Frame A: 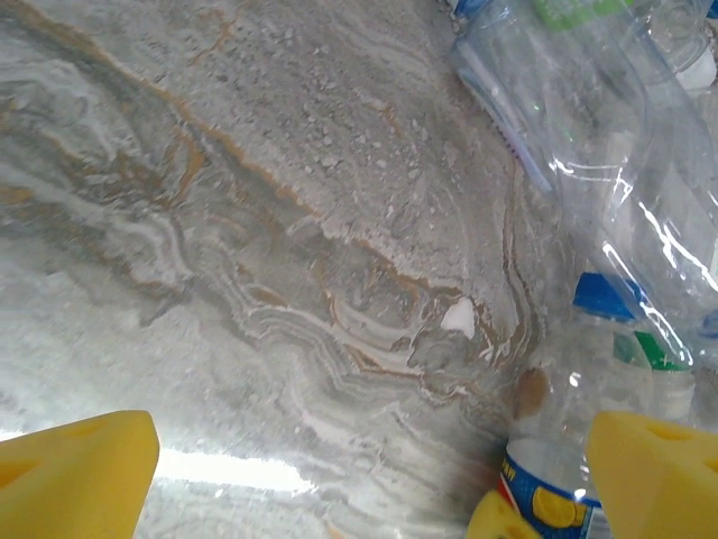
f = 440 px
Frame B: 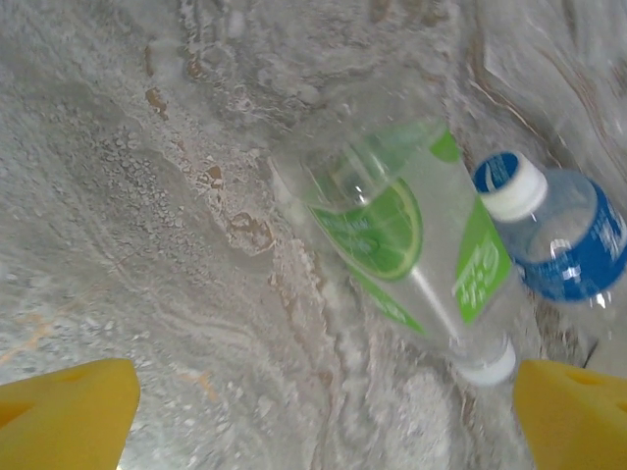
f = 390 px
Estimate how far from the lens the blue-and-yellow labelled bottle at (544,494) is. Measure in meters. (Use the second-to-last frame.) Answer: ~0.192 metres
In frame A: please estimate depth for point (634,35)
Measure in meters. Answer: ~0.170 metres
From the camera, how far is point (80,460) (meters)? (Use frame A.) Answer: ~0.071 metres
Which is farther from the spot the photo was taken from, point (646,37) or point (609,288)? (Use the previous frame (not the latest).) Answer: point (609,288)
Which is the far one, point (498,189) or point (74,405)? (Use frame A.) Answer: point (498,189)
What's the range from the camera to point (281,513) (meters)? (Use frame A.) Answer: ~0.180 metres
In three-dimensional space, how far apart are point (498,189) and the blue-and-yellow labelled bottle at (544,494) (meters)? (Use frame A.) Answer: ~0.139 metres
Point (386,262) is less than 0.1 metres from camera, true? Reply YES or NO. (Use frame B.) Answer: NO
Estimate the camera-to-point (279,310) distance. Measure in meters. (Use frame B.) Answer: ~0.181 metres
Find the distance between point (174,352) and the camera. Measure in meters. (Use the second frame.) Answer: ~0.162 metres
